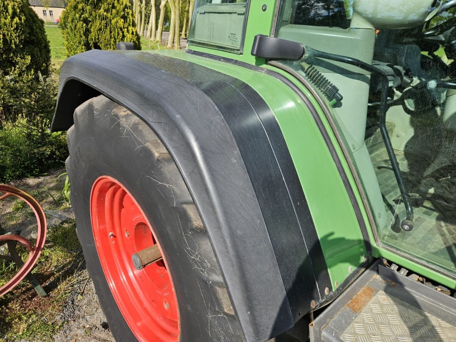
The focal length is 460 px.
The spot at pixel (178, 114) and the green body panel near (307, 167) are 0.48 meters apart.
Seen from the camera, the spot at pixel (337, 218) lies at a depth of 1.61 meters.
The green body panel near (307, 167) appears at a camera distance of 1.56 meters.
From the lens, the spot at pixel (235, 155) is about 1.40 meters away.
